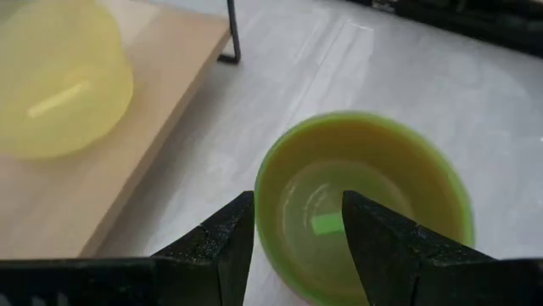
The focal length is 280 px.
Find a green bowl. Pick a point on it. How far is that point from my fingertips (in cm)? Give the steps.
Where the fingertips would meet: at (299, 204), depth: about 11.0 cm
Green bowl: at (348, 151), depth: about 18.8 cm
Ahead = object depth - fingertip depth = 18.8 - 11.0 = 7.8 cm
Right of the fingertips: about 4.1 cm
Down from the fingertips: about -2.2 cm
Straight-line distance = sqrt(ahead^2 + right^2 + down^2) = sqrt(7.8^2 + 4.1^2 + (-2.2)^2) = 9.1 cm
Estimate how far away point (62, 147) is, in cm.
17.4
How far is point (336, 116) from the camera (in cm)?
17.2
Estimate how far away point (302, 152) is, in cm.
18.2
